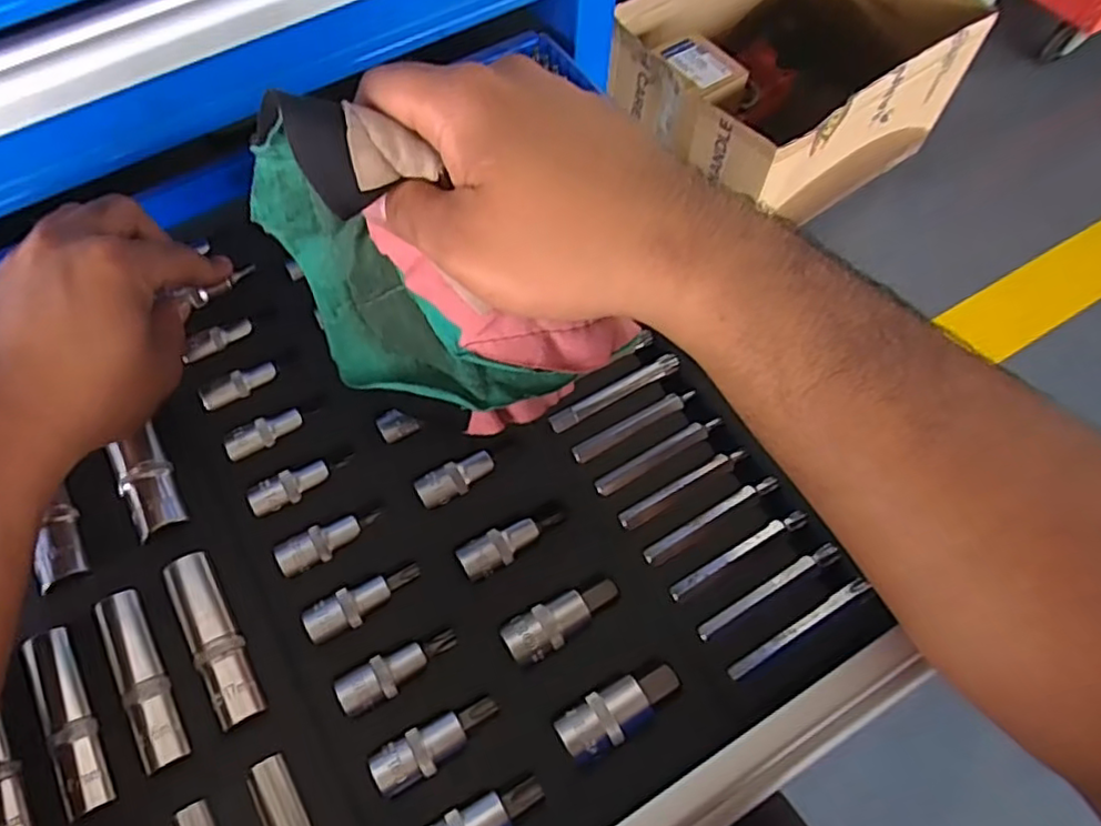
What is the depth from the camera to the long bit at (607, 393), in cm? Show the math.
Opposite edges: (551, 426), (678, 359)
Real span parallel to the image plane: about 6.9 cm
Apparent span = sqrt((678 - 551)^2 + (426 - 359)^2) = 144 px
Focal length: about 700 px
Distance from the camera = focal length * real span / apparent span = 700 * 6.9 / 144 = 33.5 cm
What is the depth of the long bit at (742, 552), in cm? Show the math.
Opposite edges: (671, 595), (804, 514)
Real span parallel to the image plane: about 6.8 cm
Apparent span = sqrt((804 - 671)^2 + (595 - 514)^2) = 156 px
Distance from the camera = focal length * real span / apparent span = 700 * 6.8 / 156 = 30.5 cm
